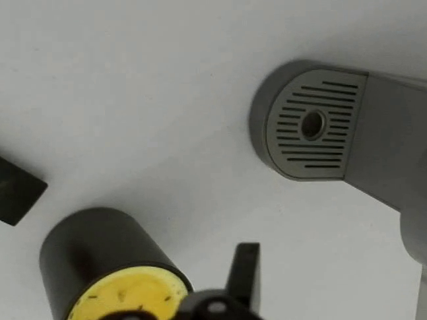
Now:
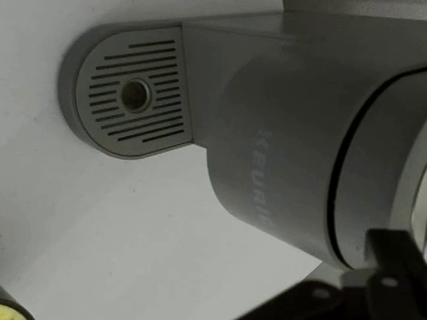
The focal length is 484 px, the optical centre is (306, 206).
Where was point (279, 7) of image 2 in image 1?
out of view
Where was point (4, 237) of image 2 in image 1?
[171, 220]
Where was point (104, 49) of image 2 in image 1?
[303, 81]
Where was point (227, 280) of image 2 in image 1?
[325, 316]
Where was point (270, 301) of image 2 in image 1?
on the gripper
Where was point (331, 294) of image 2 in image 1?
on the gripper
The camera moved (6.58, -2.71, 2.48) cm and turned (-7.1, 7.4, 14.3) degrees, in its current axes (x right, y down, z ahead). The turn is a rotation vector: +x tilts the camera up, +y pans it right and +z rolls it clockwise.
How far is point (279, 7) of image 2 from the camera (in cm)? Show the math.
Same point in image 1: out of view, so can't triangulate
Estimated depth: about 50.7 cm
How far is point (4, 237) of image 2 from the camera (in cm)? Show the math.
Same point in image 1: (171, 220)
Lens distortion: small
With the camera's turn undone = (171, 220) rotated by (7.1, -7.4, -14.3) degrees = (102, 202)
Parallax in x = 102 - 4 = 98 px
Pixels from centre = 102 - 306 = -204 px
Depth = (focal length * move right - pixels from centre * move ahead) / parallax = (484 * 6.58 - (-204) * 2.48) / 98 = (3184.72 - (-505.92)) / 98 = 3690.64 / 98 = 37.7 cm
